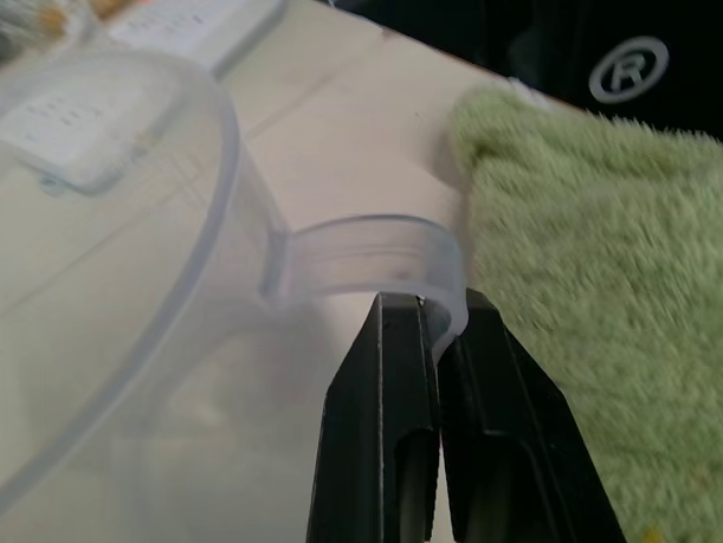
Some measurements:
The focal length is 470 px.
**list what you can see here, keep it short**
A clear plastic container with a handle, black gripper jaws, a green towel, a white object at the top left and a black object with a circled R on it.

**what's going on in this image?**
A black gripper is holding the handle of a clear plastic container on a light-coloured surface, next to a fuzzy cloth.

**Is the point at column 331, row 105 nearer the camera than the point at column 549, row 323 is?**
No.

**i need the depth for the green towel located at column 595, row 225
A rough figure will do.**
11 centimeters.

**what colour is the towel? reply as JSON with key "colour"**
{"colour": "green"}

